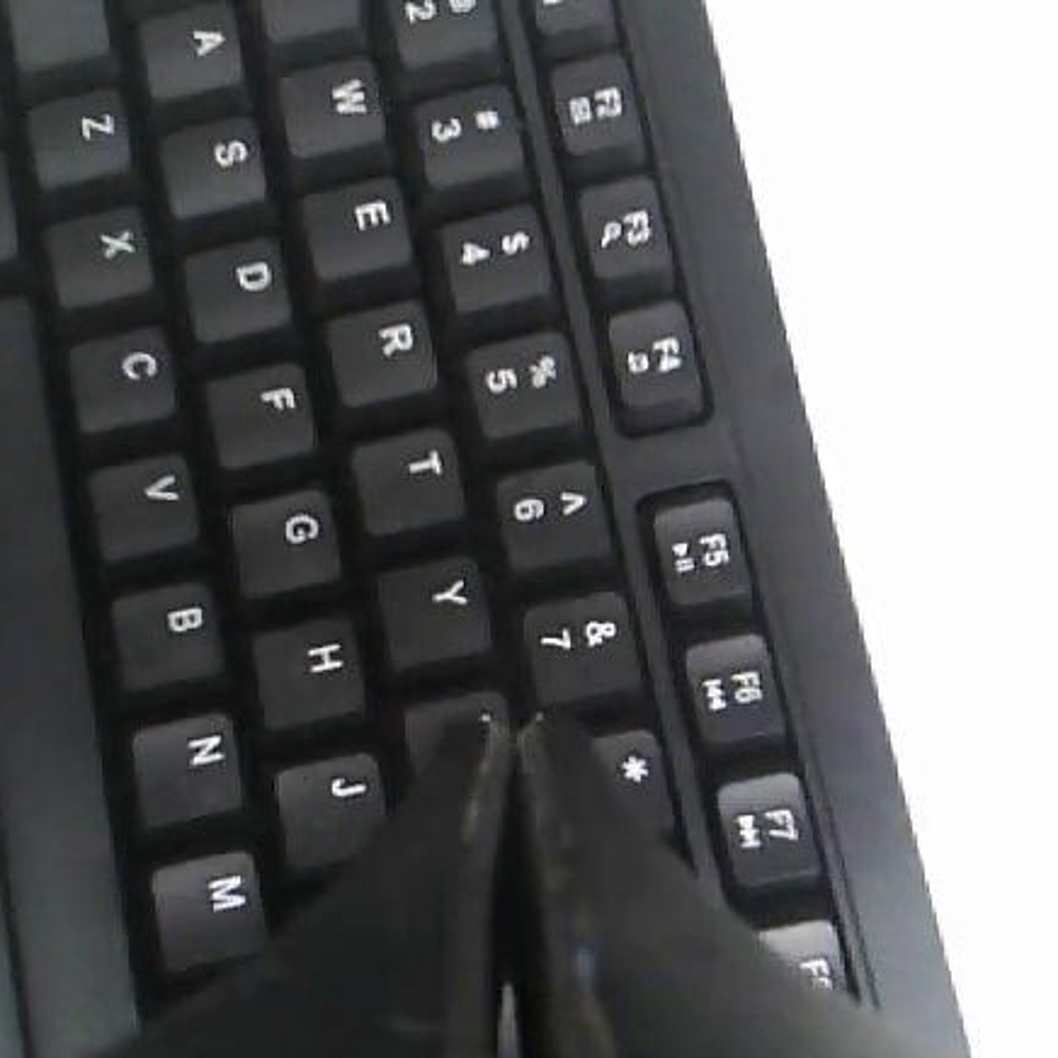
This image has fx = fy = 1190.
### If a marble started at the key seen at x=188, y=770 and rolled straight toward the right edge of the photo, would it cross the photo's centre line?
yes

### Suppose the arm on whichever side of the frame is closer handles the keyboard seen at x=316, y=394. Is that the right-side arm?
no

